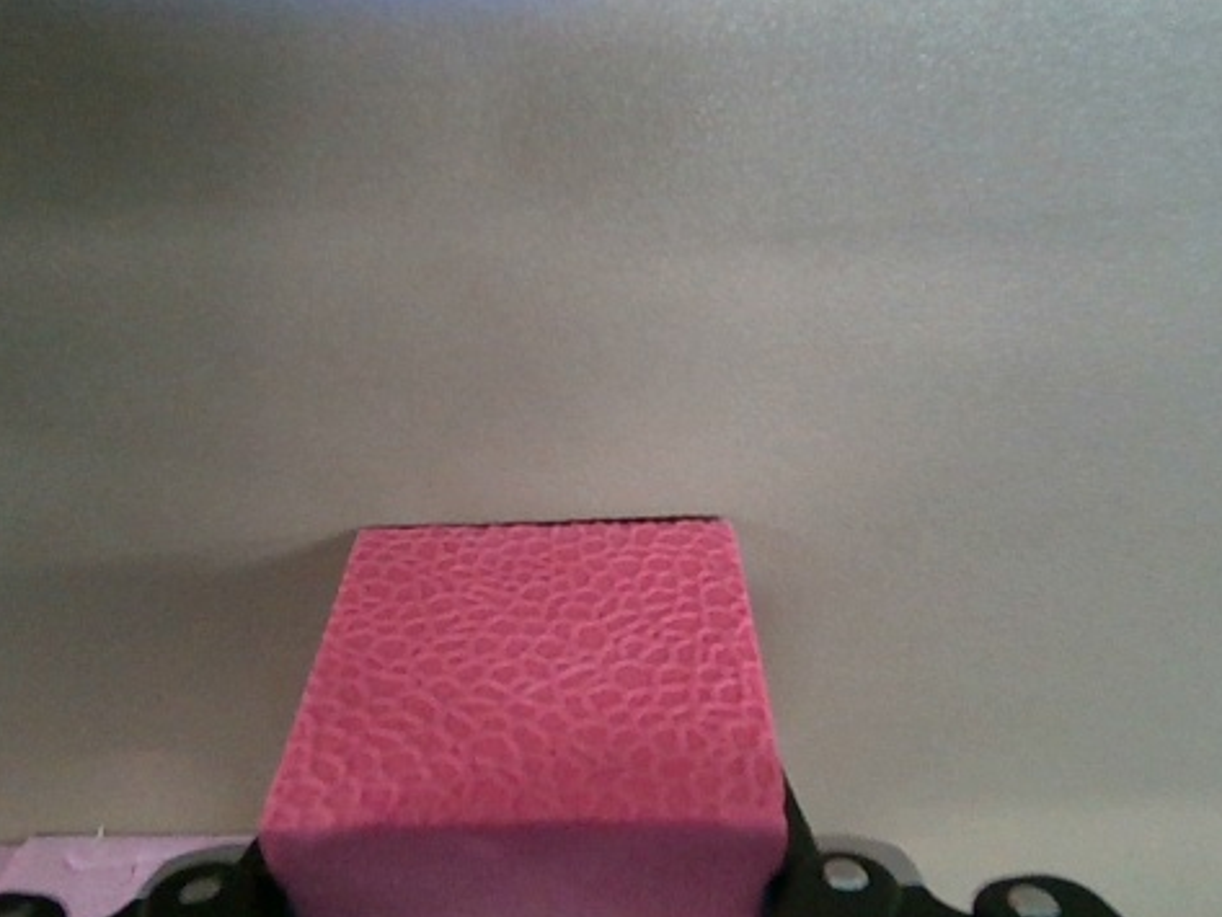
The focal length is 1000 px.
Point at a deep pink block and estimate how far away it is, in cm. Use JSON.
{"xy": [530, 794], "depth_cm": 11.4}
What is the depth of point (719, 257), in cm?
14.7
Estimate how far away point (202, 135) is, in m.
0.136
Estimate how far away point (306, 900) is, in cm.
11.4
